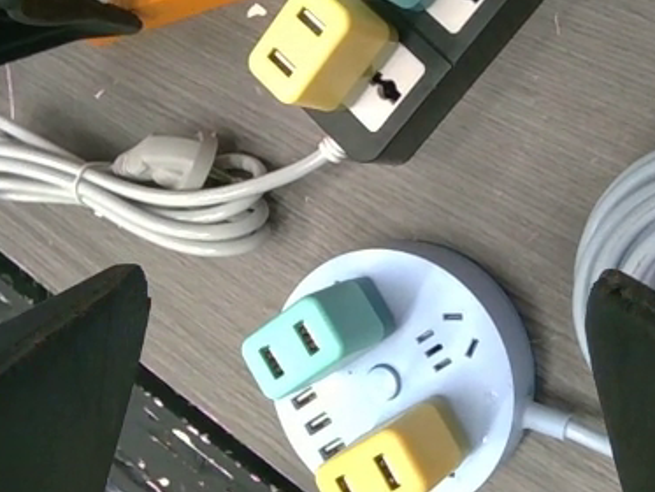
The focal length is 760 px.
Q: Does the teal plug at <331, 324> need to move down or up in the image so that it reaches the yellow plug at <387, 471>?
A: down
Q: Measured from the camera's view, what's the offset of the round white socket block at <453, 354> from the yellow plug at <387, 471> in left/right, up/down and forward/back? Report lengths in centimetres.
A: 2.6 cm to the right, then 3.3 cm up, then 3.3 cm forward
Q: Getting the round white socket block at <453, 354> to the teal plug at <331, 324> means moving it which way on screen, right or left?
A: left
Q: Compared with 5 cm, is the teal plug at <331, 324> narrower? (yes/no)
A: yes
